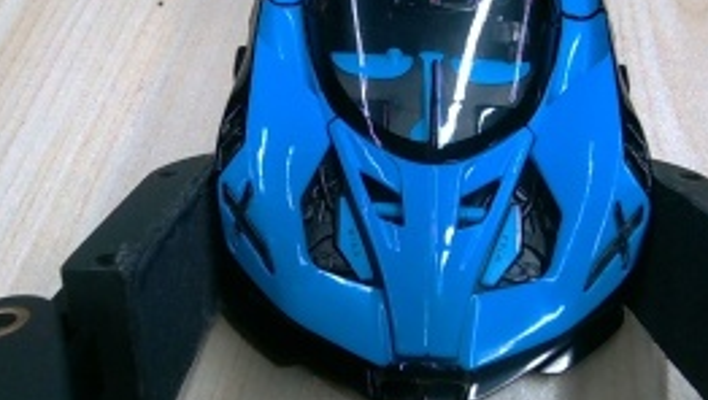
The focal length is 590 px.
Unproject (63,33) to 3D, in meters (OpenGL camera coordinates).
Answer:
(-0.066, 0.038, -0.132)

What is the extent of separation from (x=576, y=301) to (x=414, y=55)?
4.1 cm

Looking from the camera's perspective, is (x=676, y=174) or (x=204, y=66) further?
(x=204, y=66)

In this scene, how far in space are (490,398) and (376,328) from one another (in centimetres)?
3.3

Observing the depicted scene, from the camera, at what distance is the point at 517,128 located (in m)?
0.08

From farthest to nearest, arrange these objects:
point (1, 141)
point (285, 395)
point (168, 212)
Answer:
point (1, 141), point (285, 395), point (168, 212)

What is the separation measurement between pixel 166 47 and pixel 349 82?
2.50 inches

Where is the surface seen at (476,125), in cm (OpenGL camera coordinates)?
(1.7, 1.1, -8.2)

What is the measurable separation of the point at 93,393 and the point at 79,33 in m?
0.10

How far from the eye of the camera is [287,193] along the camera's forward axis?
0.08 m

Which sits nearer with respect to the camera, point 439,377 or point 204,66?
point 439,377

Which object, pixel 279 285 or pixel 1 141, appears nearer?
pixel 279 285

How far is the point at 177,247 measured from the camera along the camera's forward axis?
0.07 meters

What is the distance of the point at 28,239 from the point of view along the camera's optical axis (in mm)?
111

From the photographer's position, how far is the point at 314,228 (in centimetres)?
8.0

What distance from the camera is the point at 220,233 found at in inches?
3.49

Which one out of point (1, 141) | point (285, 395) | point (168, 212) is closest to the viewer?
point (168, 212)

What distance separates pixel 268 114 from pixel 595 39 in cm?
5.1

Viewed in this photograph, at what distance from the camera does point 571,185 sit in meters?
0.08

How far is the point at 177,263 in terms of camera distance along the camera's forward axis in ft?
0.24

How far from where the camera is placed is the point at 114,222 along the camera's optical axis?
0.07 metres

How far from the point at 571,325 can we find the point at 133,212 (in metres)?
0.06

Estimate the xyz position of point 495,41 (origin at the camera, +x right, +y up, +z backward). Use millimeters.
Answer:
(21, 24, -85)
